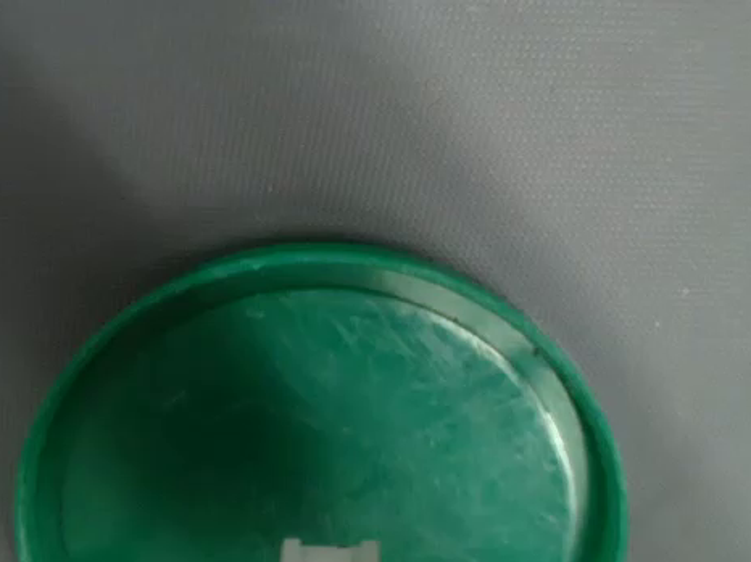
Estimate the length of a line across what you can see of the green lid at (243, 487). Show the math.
Physical span ≈ 8.6 cm
Opposite edges: (17, 498), (621, 470)
Span in pixels = √((621 - 17)² + (498 - 470)²) = 605 px
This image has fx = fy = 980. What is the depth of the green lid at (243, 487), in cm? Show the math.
Depth = focal length · physical span / span in pixels = 980 · 8.6 / 605 = 13.9 cm
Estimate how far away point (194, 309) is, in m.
0.13
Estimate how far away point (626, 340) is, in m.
0.13
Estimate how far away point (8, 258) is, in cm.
13.4
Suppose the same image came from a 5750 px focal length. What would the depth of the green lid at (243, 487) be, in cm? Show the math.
Depth = focal length · physical span / span in pixels = 5750 · 8.6 / 605 = 81.7 cm
